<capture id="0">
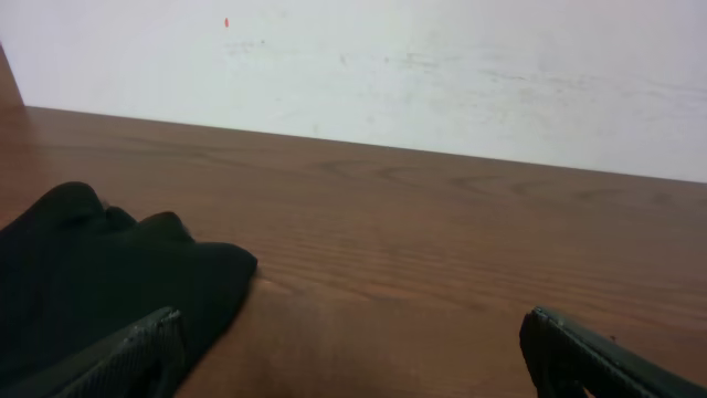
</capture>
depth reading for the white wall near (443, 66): 535 mm
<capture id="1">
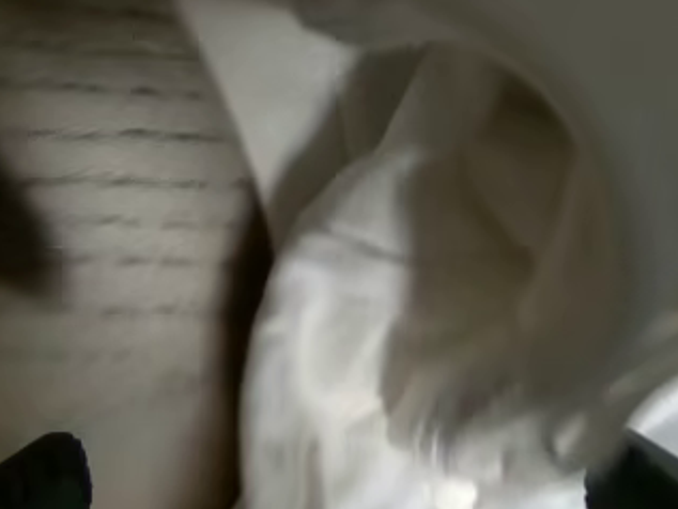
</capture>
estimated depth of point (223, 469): 147 mm
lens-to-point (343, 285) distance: 108 mm
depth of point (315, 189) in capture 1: 107 mm
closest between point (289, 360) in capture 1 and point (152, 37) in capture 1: point (152, 37) in capture 1
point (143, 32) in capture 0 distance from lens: 536 mm
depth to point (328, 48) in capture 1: 95 mm
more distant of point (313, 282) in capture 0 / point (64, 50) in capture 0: point (64, 50) in capture 0
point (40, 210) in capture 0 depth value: 324 mm
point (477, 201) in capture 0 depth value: 490 mm
